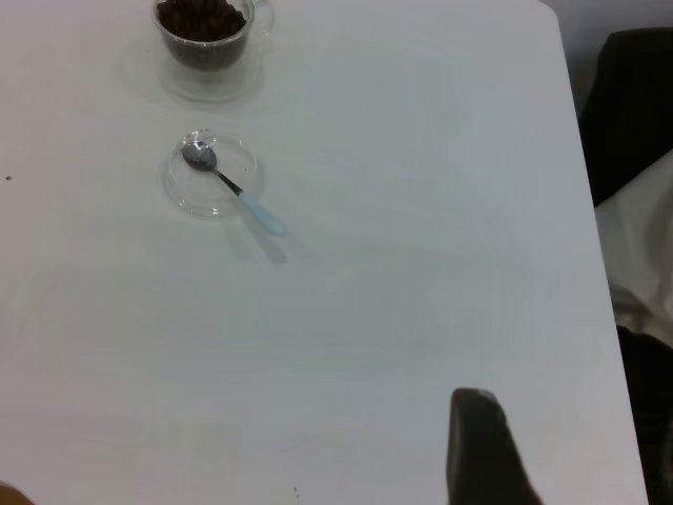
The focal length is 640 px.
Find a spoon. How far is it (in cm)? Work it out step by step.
Location: (200, 157)
Edges: (186, 145), (286, 228)
Size in pixels = √((286 - 186)² + (228 - 145)²) = 130 px
Physical size ≈ 11.7 cm
Distance from the camera = focal length · physical size / size in pixels = 640 · 11.7 / 130 = 57.6 cm
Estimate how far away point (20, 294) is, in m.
0.486
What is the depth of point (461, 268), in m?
0.539
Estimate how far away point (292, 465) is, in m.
0.443
